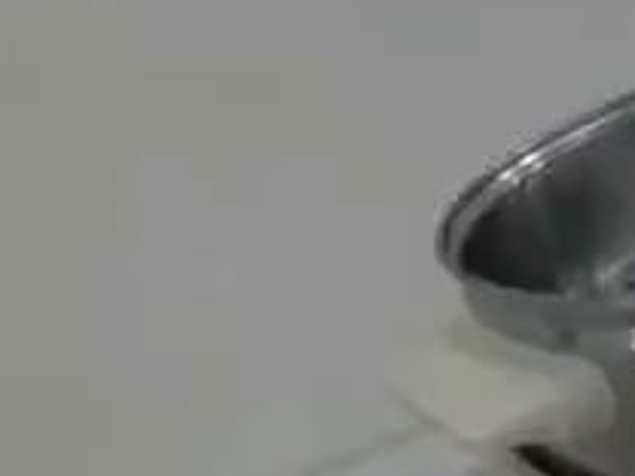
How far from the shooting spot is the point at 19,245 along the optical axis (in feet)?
2.253

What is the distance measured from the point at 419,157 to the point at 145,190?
18.8 centimetres

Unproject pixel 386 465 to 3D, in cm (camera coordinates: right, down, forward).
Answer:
(4.5, 15.9, 72.4)

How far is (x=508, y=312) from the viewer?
0.355 meters

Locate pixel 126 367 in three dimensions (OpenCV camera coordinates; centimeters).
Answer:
(-13.7, 9.3, 71.2)

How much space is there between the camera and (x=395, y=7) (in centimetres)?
70.0

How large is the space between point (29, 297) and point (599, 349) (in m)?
0.467

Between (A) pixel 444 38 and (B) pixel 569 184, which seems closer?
(B) pixel 569 184

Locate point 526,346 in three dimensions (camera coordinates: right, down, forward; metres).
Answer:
(0.067, 0.036, 0.355)

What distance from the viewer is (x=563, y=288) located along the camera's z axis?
477 millimetres

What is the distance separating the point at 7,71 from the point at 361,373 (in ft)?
1.072

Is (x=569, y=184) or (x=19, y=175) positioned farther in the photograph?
(x=19, y=175)

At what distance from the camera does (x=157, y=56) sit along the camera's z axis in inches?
26.81

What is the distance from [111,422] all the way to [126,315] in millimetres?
81

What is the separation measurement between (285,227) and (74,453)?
0.224 m

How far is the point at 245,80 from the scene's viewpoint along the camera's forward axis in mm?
693

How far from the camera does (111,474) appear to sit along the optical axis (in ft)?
2.367

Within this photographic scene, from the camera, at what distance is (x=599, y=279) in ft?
1.606

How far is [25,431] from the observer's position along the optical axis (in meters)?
0.707

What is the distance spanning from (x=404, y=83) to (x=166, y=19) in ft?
0.542
